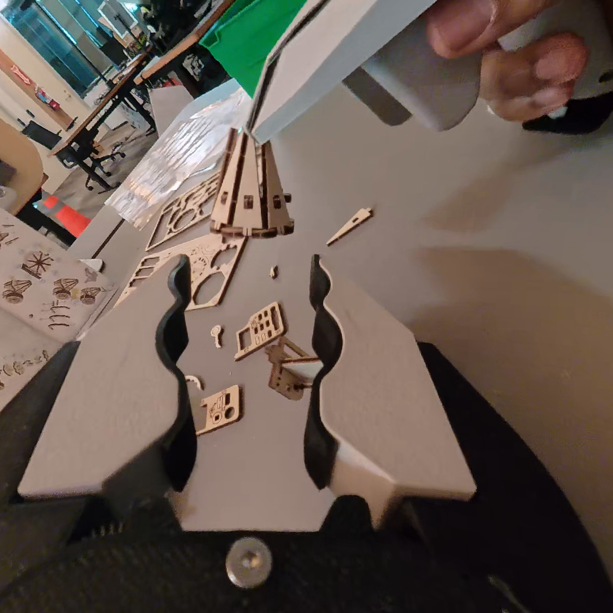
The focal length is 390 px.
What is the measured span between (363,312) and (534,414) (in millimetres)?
81

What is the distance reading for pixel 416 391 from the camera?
0.277 feet

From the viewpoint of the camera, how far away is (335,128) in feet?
1.150

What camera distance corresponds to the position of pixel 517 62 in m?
0.154

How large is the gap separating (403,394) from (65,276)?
41.5 centimetres

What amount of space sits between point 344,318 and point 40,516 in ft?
0.249

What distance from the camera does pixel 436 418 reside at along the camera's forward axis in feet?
0.259

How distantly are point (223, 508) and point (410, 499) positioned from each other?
0.478 ft

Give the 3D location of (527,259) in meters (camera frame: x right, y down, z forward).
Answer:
(0.094, -0.021, 0.182)

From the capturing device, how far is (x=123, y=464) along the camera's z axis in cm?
6.2

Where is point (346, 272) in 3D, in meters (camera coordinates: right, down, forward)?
(0.022, -0.021, 0.236)

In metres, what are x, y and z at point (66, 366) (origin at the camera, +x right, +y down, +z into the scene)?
(-0.054, 0.013, 0.080)

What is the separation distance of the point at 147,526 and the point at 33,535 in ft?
0.054

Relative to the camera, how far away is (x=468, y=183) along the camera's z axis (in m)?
0.227

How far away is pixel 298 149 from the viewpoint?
367 millimetres

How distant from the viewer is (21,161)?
0.399 m

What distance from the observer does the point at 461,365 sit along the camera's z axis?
168 millimetres
